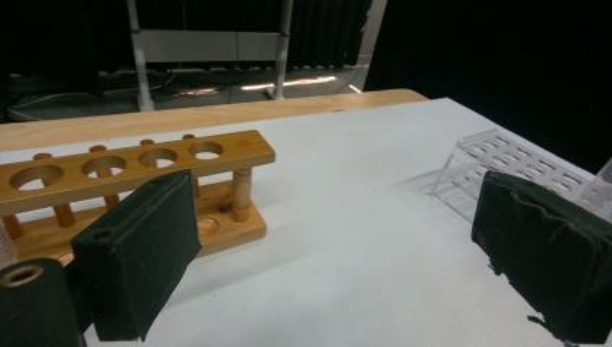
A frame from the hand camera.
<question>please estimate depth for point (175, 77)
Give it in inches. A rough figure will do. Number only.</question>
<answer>77</answer>
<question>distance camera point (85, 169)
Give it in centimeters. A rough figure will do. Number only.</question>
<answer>18</answer>
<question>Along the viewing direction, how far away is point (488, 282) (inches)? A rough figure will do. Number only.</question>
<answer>11</answer>
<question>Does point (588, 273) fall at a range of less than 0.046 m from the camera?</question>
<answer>no</answer>
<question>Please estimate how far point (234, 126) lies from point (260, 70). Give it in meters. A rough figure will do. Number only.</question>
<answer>2.03</answer>
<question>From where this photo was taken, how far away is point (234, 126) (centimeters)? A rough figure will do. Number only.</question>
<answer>41</answer>
